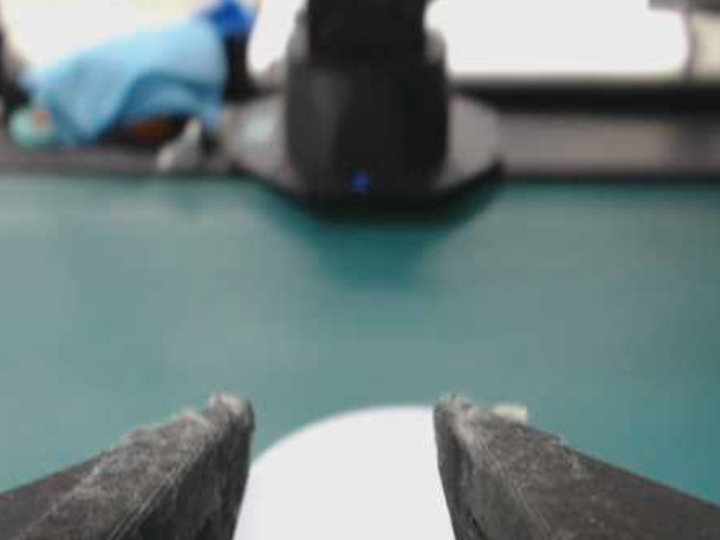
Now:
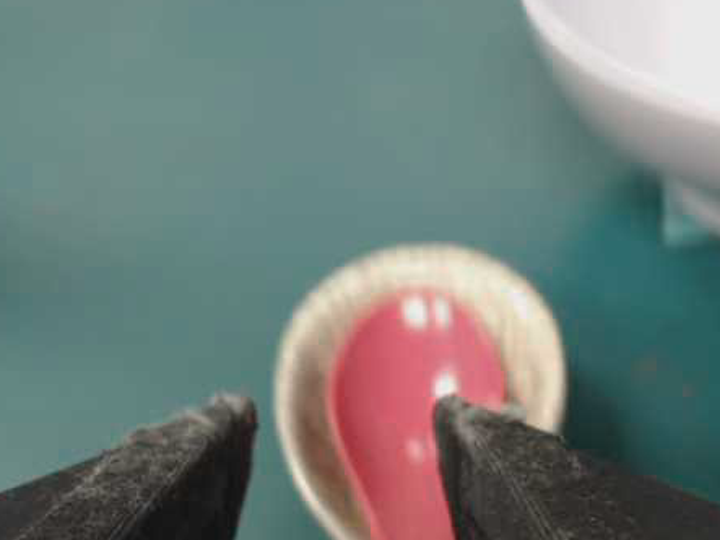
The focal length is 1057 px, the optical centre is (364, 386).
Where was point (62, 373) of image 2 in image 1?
out of view
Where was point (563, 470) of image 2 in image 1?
on the gripper
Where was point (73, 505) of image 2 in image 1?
on the gripper
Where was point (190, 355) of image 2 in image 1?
out of view
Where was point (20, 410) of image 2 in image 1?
out of view
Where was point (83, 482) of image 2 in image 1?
on the gripper
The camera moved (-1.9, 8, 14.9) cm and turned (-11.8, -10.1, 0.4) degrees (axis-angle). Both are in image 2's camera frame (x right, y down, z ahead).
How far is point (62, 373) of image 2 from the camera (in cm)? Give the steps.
In image 1: out of view, so can't triangulate
Depth: about 28.0 cm
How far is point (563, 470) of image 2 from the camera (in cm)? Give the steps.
In image 1: it moves with the camera, so can't triangulate
Depth: about 12.0 cm
